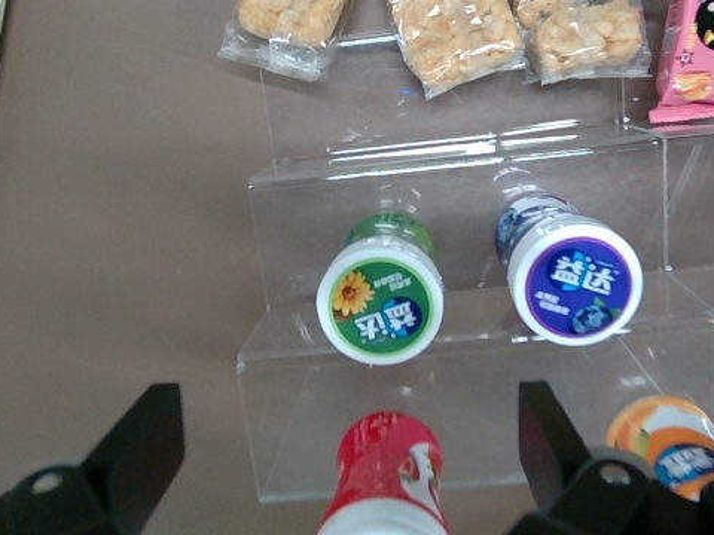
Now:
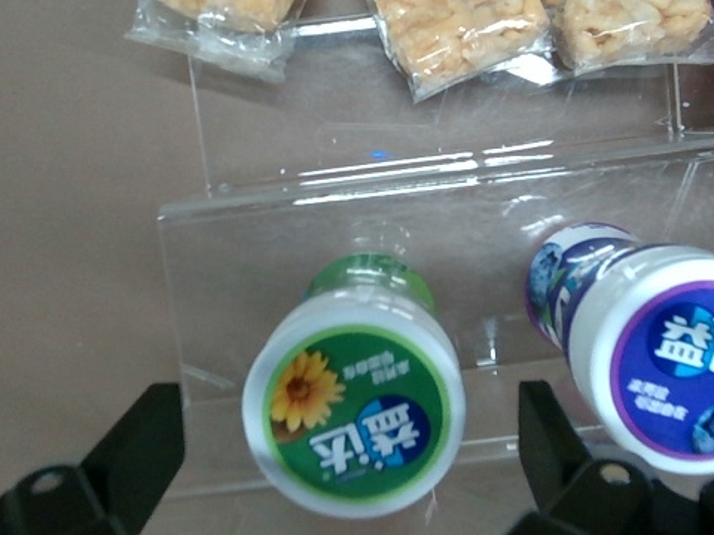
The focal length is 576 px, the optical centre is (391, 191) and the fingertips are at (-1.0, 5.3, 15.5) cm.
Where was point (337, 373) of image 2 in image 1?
[370, 284]
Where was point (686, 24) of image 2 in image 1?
[623, 49]
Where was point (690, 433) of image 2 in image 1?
[571, 322]
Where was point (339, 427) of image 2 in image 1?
[371, 314]
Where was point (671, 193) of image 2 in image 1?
[603, 172]
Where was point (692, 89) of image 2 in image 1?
[641, 87]
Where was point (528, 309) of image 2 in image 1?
[496, 250]
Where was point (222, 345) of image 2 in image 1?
[290, 271]
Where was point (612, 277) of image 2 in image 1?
[532, 233]
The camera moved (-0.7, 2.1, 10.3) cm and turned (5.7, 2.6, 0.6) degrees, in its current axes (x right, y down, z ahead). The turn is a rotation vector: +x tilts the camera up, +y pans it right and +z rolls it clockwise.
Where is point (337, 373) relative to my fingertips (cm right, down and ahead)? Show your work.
Same point in image 1: (370, 284)
Lens distortion: small
With the camera's turn undone = (370, 284) rotated by (-5.7, -2.6, -0.6) degrees = (344, 345)
Parallax in y = 345 − 373 = -28 px
Pixels from centre = 345 − 191 = 154 px
Depth = (focal length × move down − pixels from centre × move ahead) ÷ parallax = (576 × 2.1 − 154 × 10.3) ÷ (-28) = (1209.6 − 1586.2) ÷ (-28) = -376.6 ÷ (-28) = 13.5 cm
Right of the camera = (x − centre x) × depth ÷ focal length = (337 − 391) × 13.5 ÷ 576 = -1.3 cm
Down from the camera = (y − centre y) × depth ÷ focal length = (373 − 191) × 13.5 ÷ 576 = 4.3 cm
From the fingertips = (right, down, depth) − fingertips = (-1.3, 4.3, 13.5) − (-1.0, 5.3, 15.5) = (-0.3, -1.0, -2.0) cm
Between the fingers? maybe
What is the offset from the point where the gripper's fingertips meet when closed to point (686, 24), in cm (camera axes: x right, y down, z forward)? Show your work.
Same point in image 1: (623, 49)
Lens distortion: small
With the camera's turn undone = (623, 49) rotated by (-5.7, -2.6, -0.6) degrees = (588, 108)
Parallax in x = 588 − 686 = -98 px
Pixels from centre = 588 − 391 = 197 px
Depth = (focal length × move right − pixels from centre × move ahead) ÷ parallax = (576 × (-0.7) − 197 × 10.3) ÷ (-98) = (-403.2 − 2029.1) ÷ (-98) = -2432.3 ÷ (-98) = 24.8 cm
Right of the camera = (x − centre x) × depth ÷ focal length = (686 − 391) × 24.8 ÷ 576 = 12.7 cm
Down from the camera = (y − centre y) × depth ÷ focal length = (24 − 191) × 24.8 ÷ 576 = -7.2 cm
From the fingertips = (right, down, depth) − fingertips = (12.7, -7.2, 24.8) − (-1.0, 5.3, 15.5) = (13.7, -12.5, 9.3) cm
Between the fingers? no
